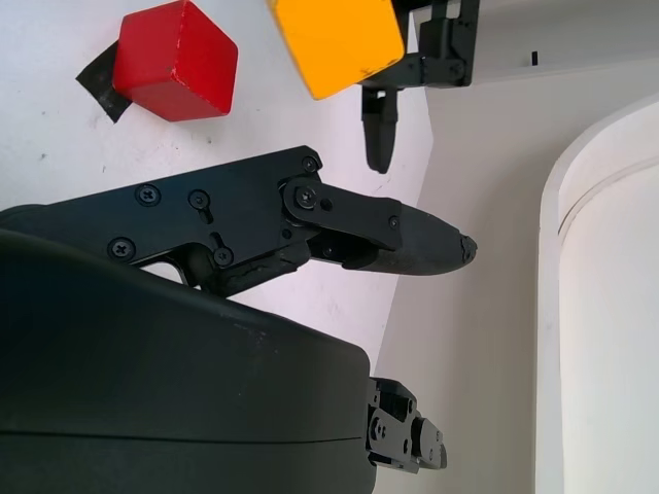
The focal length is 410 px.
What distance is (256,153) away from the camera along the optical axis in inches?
14.52

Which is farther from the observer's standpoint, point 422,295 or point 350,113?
point 422,295

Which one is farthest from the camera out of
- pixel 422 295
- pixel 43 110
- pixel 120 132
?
pixel 422 295

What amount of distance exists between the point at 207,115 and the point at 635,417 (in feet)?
2.209

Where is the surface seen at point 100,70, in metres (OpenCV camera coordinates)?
(-0.135, -0.101, 0.227)

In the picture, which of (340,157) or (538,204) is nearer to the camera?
(340,157)

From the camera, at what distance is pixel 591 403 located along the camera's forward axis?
592mm

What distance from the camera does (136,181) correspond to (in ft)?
0.835

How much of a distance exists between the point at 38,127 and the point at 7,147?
0.061 ft

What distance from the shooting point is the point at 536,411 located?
0.496m

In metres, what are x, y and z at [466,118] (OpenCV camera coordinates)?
(0.341, -0.343, 1.070)

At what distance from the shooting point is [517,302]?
717 mm

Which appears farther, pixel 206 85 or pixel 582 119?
pixel 582 119

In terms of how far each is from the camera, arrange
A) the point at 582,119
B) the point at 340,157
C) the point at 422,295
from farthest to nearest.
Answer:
1. the point at 582,119
2. the point at 422,295
3. the point at 340,157

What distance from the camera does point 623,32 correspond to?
1163 mm

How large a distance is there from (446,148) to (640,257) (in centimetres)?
49.2

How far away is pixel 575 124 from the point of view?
93.1cm

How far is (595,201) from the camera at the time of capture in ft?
2.615

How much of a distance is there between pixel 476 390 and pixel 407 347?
13.6 cm

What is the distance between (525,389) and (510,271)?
0.734 feet

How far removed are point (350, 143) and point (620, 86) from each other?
2.629 ft

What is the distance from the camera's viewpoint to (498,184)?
0.897m

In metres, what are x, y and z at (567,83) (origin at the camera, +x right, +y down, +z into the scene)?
(0.589, -0.422, 1.028)
